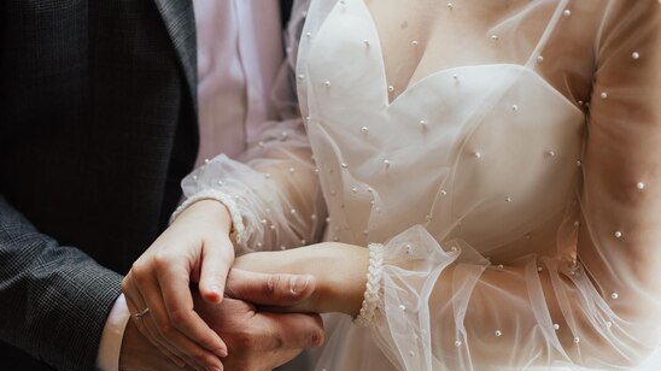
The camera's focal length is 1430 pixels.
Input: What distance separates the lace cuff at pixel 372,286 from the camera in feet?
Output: Around 4.1 ft.
